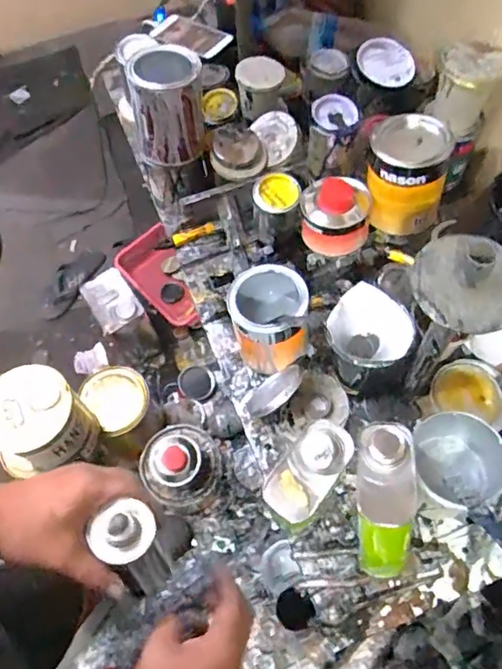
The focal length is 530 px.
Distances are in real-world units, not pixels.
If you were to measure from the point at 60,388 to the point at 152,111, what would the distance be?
0.53 metres

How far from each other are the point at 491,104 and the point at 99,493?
30.67 inches

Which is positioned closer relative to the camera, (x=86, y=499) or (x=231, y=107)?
(x=86, y=499)

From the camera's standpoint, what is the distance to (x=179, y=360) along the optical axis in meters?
1.50

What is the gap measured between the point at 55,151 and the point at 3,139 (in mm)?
228

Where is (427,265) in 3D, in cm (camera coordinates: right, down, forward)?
(18.0, -7.1, 54.1)

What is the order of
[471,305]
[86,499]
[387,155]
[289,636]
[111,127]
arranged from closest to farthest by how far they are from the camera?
[86,499], [471,305], [387,155], [289,636], [111,127]

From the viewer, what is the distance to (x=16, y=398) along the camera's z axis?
3.206 feet

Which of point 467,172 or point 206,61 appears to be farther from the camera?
point 206,61

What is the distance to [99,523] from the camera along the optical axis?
44.7cm

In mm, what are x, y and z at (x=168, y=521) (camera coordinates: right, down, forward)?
(-204, 463, 1317)

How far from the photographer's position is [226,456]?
1356 millimetres

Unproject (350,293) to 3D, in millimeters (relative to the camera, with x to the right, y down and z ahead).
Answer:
(145, -60, 774)

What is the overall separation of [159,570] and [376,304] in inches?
34.46

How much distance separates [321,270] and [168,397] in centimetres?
75.3

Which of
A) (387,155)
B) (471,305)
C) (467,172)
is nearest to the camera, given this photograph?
(471,305)

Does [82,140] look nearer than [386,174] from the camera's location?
No

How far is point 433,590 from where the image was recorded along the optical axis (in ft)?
2.21

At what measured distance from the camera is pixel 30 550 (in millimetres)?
429

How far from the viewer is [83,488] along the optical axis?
0.45m

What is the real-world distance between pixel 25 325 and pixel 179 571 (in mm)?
850

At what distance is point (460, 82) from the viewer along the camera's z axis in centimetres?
75.3

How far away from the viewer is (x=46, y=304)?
5.213 ft
